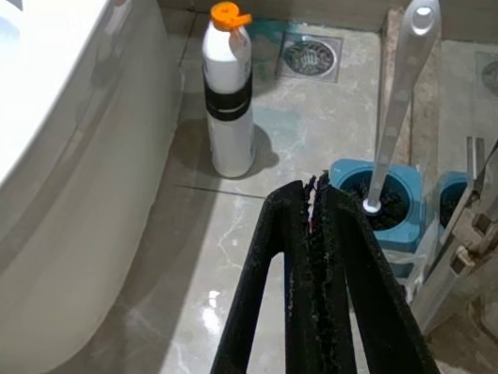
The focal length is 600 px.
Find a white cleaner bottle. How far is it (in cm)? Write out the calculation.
Pixel: (227, 40)
Endpoints: (204, 90), (251, 89)
Size in pixels = √((251 - 204)² + (90 - 89)²) = 47 px
Actual size ≈ 5.6 cm
Distance = focal length · actual size / size in pixels = 600 · 5.6 / 47 = 71.5 cm
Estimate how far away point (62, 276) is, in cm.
65.1
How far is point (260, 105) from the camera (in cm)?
93.0
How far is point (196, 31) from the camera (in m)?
1.020
